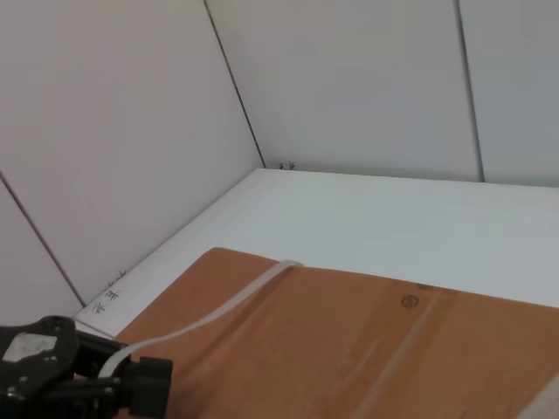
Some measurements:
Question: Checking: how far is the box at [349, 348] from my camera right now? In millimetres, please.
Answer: Roughly 506 mm from the viewpoint.

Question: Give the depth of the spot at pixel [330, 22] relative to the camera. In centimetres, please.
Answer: Close to 68.8 cm.

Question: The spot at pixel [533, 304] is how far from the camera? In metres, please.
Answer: I'd estimate 0.484 m.

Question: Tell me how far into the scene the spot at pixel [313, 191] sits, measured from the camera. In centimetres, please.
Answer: It's 81.4 cm away.

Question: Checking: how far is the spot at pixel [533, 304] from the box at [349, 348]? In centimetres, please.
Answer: The distance is about 17.1 cm.

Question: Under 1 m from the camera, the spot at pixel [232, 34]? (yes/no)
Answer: yes

